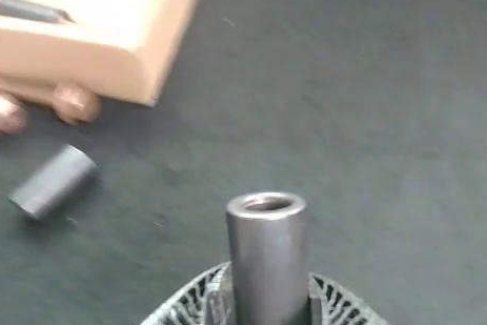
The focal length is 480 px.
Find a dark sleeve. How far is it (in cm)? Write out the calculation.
Location: (267, 264)
Edges: (232, 274), (308, 271)
Size in the image = sqrt((308 - 232)^2 + (274 - 271)^2) = 76 px
Physical size: about 1.8 cm
Distance from the camera = focal length * physical size / size in the image = 480 * 1.8 / 76 = 11.4 cm
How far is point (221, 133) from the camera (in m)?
0.254
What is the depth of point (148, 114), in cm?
25.7
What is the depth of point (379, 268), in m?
0.223
